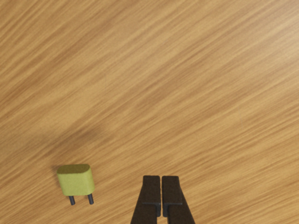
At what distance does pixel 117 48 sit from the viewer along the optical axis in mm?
168

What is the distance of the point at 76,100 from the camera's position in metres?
0.19

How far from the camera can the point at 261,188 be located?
21.9 cm

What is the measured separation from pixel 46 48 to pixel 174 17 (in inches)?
3.88

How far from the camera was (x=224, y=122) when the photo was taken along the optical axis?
0.627 feet

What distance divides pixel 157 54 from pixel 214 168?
11.9 centimetres

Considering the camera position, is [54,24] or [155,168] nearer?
[54,24]

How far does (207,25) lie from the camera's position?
16.0cm

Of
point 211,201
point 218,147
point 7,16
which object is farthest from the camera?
point 211,201

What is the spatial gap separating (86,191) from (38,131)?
71mm

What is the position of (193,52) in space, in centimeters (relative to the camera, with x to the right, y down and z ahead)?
(3.3, -4.5, 16.8)

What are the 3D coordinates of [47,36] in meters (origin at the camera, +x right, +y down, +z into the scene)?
(-0.076, -0.056, 0.167)

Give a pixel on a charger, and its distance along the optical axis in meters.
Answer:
(76, 181), 0.203 meters

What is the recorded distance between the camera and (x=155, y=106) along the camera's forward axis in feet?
0.61

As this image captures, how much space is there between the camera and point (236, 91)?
0.590ft

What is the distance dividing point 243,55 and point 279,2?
0.04 metres

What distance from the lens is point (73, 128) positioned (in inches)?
7.78

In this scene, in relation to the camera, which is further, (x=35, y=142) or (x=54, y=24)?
(x=35, y=142)
